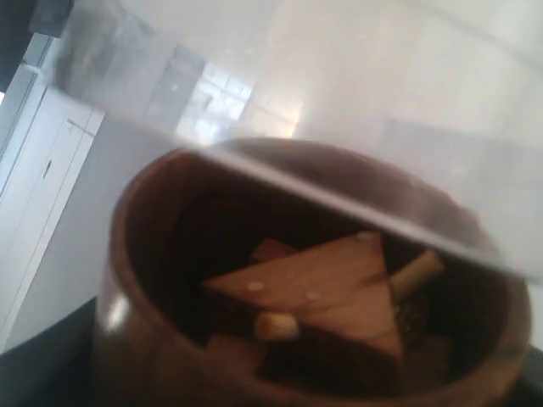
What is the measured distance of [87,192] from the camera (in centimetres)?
155.8

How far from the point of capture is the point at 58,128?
2.119 meters

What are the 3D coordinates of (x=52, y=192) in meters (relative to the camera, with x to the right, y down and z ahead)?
(-1.044, 0.039, 2.016)

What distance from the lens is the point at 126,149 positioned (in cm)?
152.4

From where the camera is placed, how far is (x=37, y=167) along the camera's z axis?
2.120 metres

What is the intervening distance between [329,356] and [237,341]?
0.058 feet

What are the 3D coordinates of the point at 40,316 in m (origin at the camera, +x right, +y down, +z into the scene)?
(-0.814, 0.467, 1.495)

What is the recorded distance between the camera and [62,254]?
1527 millimetres

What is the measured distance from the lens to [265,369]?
0.071 metres

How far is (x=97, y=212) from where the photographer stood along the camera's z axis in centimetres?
150.2

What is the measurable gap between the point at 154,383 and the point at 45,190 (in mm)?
2255

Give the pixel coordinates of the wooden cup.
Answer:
[137,281]

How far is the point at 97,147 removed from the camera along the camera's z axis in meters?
1.608
